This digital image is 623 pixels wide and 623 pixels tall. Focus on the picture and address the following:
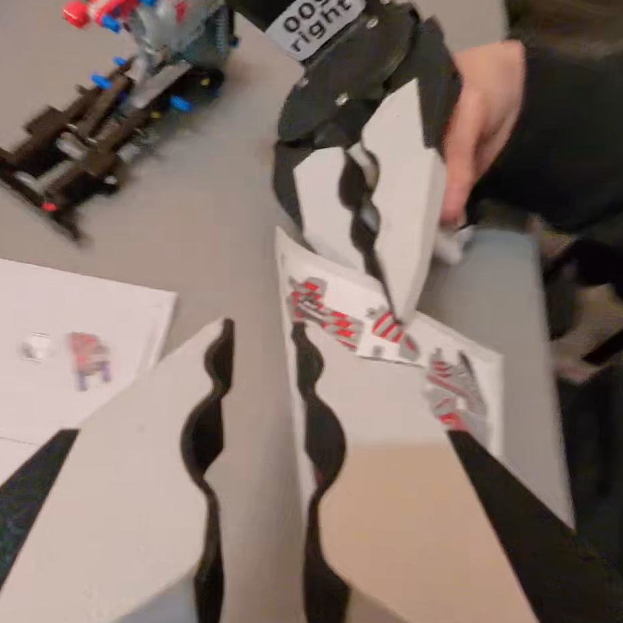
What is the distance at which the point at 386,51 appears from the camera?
249 mm

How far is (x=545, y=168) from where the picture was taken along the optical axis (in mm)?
338

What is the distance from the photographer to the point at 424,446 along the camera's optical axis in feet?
0.302

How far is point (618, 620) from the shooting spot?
6.4 centimetres

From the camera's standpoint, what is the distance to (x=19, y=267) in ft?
0.952

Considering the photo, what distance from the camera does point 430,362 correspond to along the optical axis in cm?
18.9

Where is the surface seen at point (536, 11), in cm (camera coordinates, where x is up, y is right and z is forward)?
(91.0, 69.2, 191.8)

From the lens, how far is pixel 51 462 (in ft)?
0.271

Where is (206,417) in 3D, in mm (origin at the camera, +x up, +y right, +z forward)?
(-21, -20, 100)

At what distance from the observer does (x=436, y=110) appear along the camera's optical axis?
216 mm

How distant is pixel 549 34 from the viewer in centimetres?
187.1
